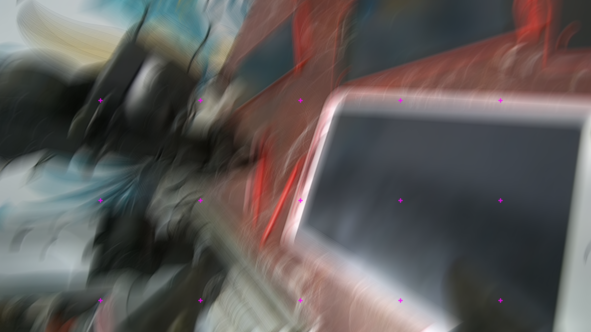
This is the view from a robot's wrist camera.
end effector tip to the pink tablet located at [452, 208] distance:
160 millimeters
